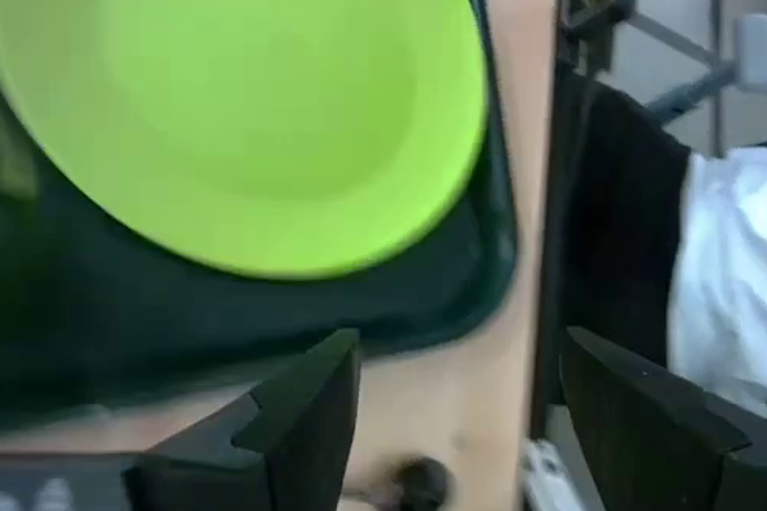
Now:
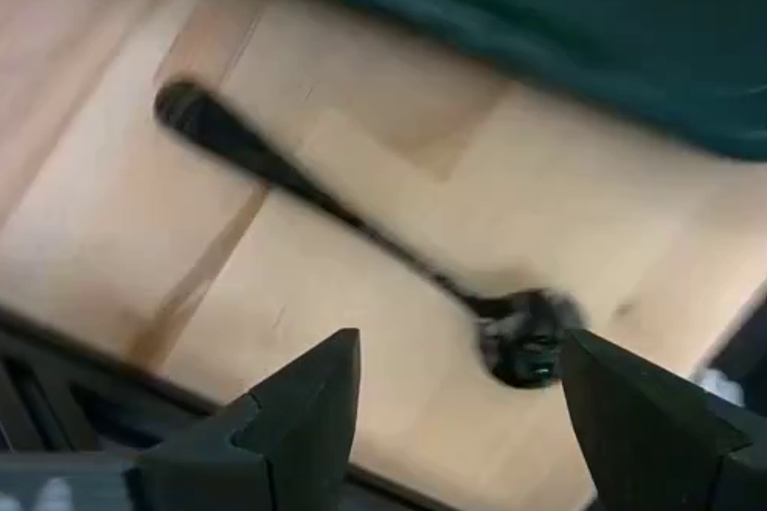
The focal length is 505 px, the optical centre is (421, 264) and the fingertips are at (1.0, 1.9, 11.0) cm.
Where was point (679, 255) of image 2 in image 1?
[467, 396]
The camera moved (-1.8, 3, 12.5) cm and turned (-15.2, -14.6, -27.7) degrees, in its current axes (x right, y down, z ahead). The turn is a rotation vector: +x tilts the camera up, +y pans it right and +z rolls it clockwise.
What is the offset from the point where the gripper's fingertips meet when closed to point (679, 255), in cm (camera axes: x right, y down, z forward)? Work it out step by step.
Same point in image 1: (467, 396)
Lens distortion: small
Without the rotation = (467, 396) rotated by (15.2, 14.6, 27.7) degrees = (557, 303)
Shift in x = 557 - 679 = -122 px
Pixels from centre = 557 - 421 = 136 px
Depth = (focal length * move right - pixels from centre * move ahead) / shift = (505 * (-1.8) - 136 * 12.5) / (-122) = (-909 - 1700) / (-122) = -2609 / (-122) = 21.4 cm
Right of the camera = (x - centre x) * depth / focal length = (679 - 421) * 21.4 / 505 = 10.9 cm
Down from the camera = (y - centre y) * depth / focal length = (255 - 264) * 21.4 / 505 = -0.4 cm
From the fingertips = (right, down, depth) - fingertips = (10.9, -0.4, 21.4) - (1.0, 1.9, 11.0) = (9.9, -2.3, 10.4) cm
Between the fingers? no
